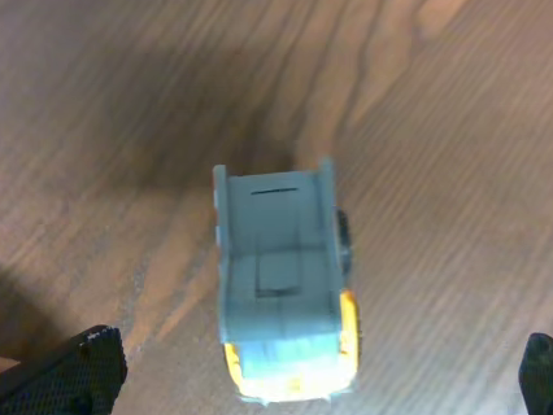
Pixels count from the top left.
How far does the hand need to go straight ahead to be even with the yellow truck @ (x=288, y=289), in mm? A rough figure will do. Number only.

55

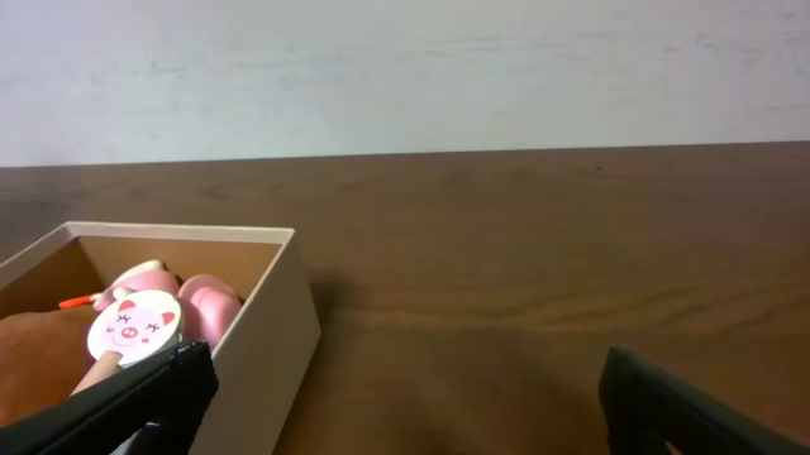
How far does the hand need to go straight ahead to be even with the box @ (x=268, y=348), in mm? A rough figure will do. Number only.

113

